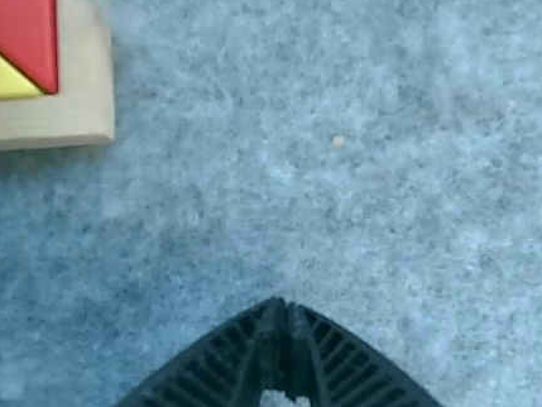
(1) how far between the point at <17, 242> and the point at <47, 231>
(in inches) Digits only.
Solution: 0.3
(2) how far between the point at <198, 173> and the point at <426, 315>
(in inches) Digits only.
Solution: 2.5
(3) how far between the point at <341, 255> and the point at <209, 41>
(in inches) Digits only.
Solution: 2.4
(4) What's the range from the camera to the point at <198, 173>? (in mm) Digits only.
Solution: 139
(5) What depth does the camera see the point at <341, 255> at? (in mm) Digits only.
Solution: 135
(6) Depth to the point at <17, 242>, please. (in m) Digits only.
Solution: 0.139
